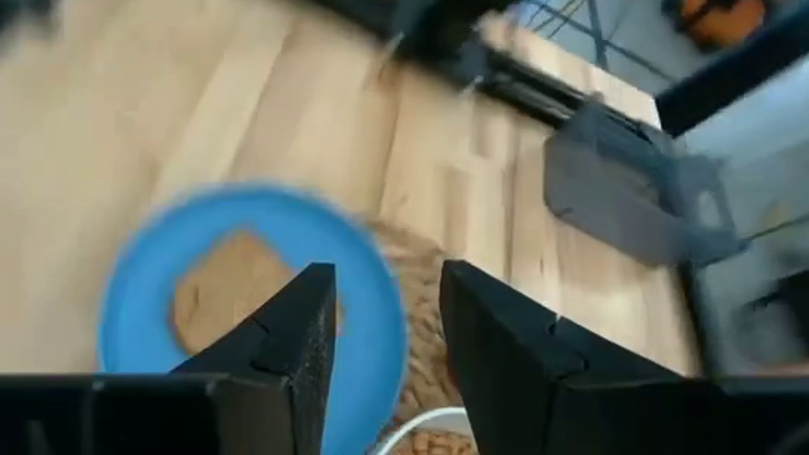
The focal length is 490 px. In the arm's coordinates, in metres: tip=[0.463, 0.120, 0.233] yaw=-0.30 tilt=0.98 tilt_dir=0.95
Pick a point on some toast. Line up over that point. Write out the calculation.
Toast: pixel (231, 300)
Spot straight below the gripper: (198, 403)
Offset right in the image ≈ 0.006 m
Offset up in the image ≈ 0.058 m
Image right, in the arm's axes = (cos(yaw), sin(yaw)) = (cos(-0.30), sin(-0.30)) = (0.955, -0.296)
Image up, in the arm's axes = (-sin(yaw), cos(yaw)) = (0.296, 0.955)
Move = offset right * image right + offset up * image up = 0.006 * (0.955, -0.296) + 0.058 * (0.296, 0.955) = (0.023, 0.054) m
Goal = tip + move = (0.463, 0.120) + (0.023, 0.054) = (0.486, 0.174) m
Distance to move = sqrt(0.023^2 + 0.054^2) = 0.059 m
Already lined up (within 0.02 m)? 0.059 >= 0.02, so no
